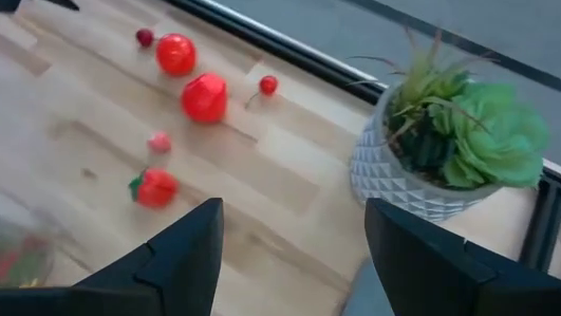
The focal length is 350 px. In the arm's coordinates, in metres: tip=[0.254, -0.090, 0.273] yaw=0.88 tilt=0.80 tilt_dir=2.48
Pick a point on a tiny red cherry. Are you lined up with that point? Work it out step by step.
Tiny red cherry: pixel (268, 81)
Spot straight below the gripper: (289, 284)
Error right in the image ≈ -0.022 m
Error up in the image ≈ 0.249 m
Image right, in the arm's axes = (cos(yaw), sin(yaw)) = (cos(0.88), sin(0.88)) = (0.637, 0.771)
Image up, in the arm's axes = (-sin(yaw), cos(yaw)) = (-0.771, 0.637)
Move = error right * image right + error up * image up = -0.022 * (0.637, 0.771) + 0.249 * (-0.771, 0.637) = (-0.206, 0.142) m
Target = tip + move = (0.254, -0.090) + (-0.206, 0.142) = (0.048, 0.052) m
Distance to move = sqrt((-0.206)^2 + 0.142^2) = 0.250 m
Lined up (within 0.02 m)? 0.250 >= 0.02, so no
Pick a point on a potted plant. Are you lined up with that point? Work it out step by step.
Potted plant: pixel (452, 144)
Spot straight below the gripper: (289, 284)
Error right in the image ≈ 0.126 m
Error up in the image ≈ 0.090 m
Image right, in the arm's axes = (cos(yaw), sin(yaw)) = (cos(0.88), sin(0.88)) = (0.637, 0.771)
Image up, in the arm's axes = (-sin(yaw), cos(yaw)) = (-0.771, 0.637)
Move = error right * image right + error up * image up = 0.126 * (0.637, 0.771) + 0.090 * (-0.771, 0.637) = (0.011, 0.154) m
Target = tip + move = (0.254, -0.090) + (0.011, 0.154) = (0.265, 0.064) m
Distance to move = sqrt(0.011^2 + 0.154^2) = 0.154 m
Lined up (within 0.02 m)? 0.154 >= 0.02, so no
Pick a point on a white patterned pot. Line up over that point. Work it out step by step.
White patterned pot: pixel (381, 181)
Spot straight below the gripper: (289, 284)
Error right in the image ≈ 0.088 m
Error up in the image ≈ 0.084 m
Image right, in the arm's axes = (cos(yaw), sin(yaw)) = (cos(0.88), sin(0.88)) = (0.637, 0.771)
Image up, in the arm's axes = (-sin(yaw), cos(yaw)) = (-0.771, 0.637)
Move = error right * image right + error up * image up = 0.088 * (0.637, 0.771) + 0.084 * (-0.771, 0.637) = (-0.009, 0.121) m
Target = tip + move = (0.254, -0.090) + (-0.009, 0.121) = (0.245, 0.031) m
Distance to move = sqrt((-0.009)^2 + 0.121^2) = 0.121 m
Lined up already (within 0.02 m)? 0.121 >= 0.02, so no
